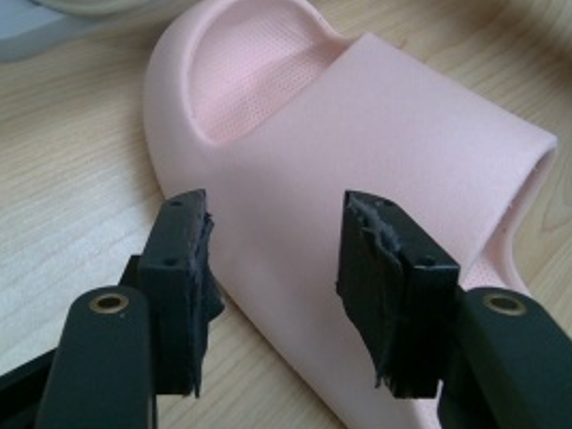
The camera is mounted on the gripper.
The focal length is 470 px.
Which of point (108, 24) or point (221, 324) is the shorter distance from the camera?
point (221, 324)
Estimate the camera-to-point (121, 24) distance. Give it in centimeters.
20.0
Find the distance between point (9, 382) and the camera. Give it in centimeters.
6.3
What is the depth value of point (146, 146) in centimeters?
18.1
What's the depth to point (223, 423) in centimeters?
15.3
